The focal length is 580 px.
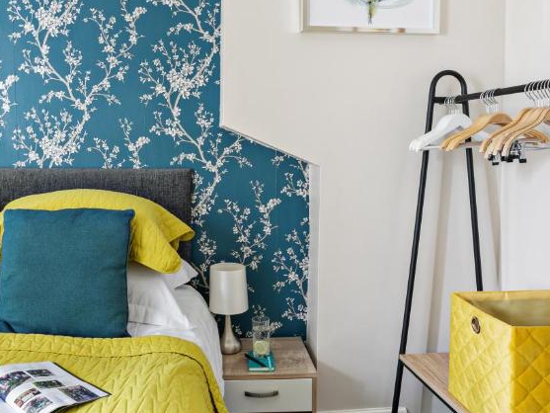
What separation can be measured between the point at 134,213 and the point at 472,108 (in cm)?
145

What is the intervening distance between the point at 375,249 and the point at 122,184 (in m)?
1.10

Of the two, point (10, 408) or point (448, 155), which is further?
point (448, 155)

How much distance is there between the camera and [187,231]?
7.70 feet

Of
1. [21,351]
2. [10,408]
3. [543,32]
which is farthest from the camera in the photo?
[543,32]

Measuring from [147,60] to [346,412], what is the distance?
5.58ft

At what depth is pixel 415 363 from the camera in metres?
2.29

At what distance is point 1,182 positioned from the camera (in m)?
2.37

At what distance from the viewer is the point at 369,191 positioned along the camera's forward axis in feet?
8.13

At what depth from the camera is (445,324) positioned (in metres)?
2.61

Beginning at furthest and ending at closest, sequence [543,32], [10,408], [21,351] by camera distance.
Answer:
[543,32] > [21,351] > [10,408]

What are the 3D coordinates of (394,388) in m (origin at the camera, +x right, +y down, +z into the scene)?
(0.48, 0.74, 2.52)

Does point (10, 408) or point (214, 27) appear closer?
point (10, 408)

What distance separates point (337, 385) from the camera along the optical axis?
2.53m

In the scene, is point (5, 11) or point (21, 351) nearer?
point (21, 351)

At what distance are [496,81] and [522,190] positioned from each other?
1.54ft

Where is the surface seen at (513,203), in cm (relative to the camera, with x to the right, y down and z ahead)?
(97, -2, 249)

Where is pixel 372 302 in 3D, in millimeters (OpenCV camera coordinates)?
(402, 397, 2534)

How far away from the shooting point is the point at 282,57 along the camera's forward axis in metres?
2.37

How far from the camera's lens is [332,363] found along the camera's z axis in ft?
8.26

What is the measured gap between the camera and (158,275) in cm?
211

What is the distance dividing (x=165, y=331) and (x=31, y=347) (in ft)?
1.43

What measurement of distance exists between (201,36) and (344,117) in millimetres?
702
